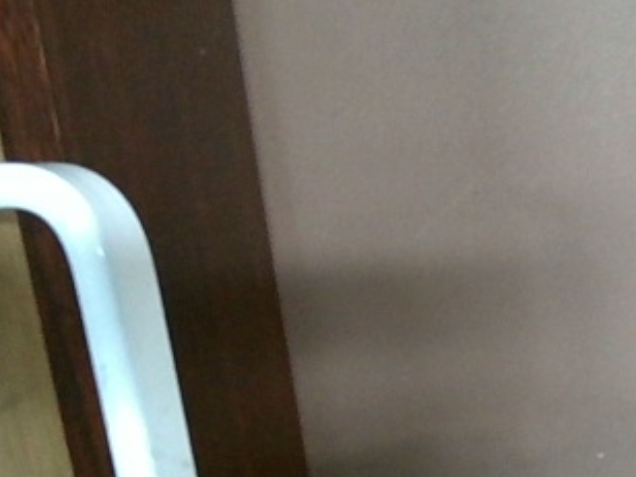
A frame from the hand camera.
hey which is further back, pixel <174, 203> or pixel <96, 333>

pixel <174, 203>

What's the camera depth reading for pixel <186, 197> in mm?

239

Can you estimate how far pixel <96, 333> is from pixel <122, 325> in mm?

5

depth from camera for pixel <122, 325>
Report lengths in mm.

136

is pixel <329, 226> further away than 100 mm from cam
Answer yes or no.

yes

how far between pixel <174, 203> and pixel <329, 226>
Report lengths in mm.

67

